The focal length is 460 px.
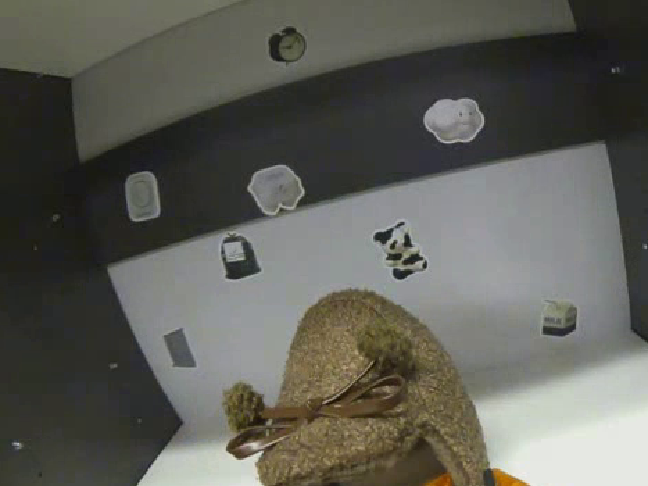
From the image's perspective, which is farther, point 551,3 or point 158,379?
point 158,379

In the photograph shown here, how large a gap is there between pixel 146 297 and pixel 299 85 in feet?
0.921

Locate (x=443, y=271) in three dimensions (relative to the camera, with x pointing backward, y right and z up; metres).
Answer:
(-0.388, 0.107, -0.029)

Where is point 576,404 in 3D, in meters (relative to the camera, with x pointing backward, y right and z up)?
(-0.293, 0.196, -0.152)

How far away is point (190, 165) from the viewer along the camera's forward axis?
407 millimetres

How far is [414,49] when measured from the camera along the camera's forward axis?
35.2cm

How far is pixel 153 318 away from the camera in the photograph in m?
0.448

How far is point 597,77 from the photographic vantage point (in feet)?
1.006

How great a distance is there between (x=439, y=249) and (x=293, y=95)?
205 millimetres

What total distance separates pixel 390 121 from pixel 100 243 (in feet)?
1.086

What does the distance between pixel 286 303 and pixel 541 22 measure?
381mm

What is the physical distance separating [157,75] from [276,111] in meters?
0.142

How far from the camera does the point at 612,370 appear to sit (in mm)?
315

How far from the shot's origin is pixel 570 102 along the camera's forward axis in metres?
0.334

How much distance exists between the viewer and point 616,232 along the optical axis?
35.0 centimetres

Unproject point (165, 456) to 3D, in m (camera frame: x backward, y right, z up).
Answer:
(-0.405, -0.189, -0.244)

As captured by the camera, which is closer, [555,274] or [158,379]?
[555,274]

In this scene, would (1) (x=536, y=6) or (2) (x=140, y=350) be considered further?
(2) (x=140, y=350)

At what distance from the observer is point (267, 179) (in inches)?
15.65

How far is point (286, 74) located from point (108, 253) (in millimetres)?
273

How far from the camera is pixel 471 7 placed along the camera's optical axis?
0.335 m
